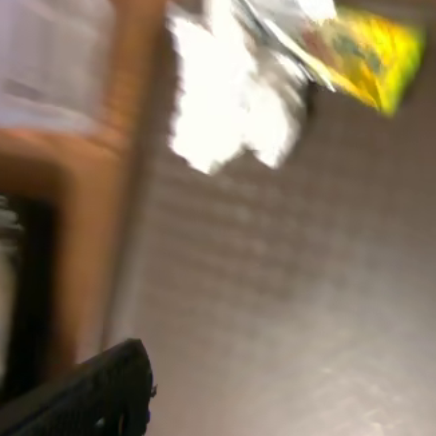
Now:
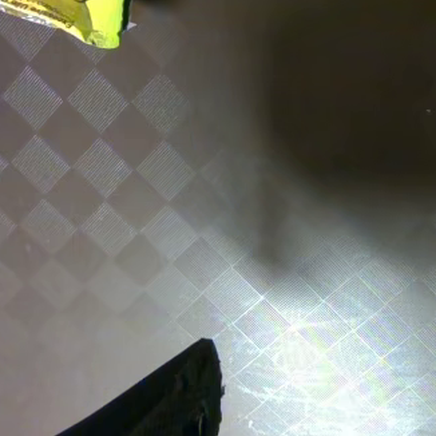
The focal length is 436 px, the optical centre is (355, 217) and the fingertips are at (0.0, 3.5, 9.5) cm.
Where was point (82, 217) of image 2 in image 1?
[350, 182]
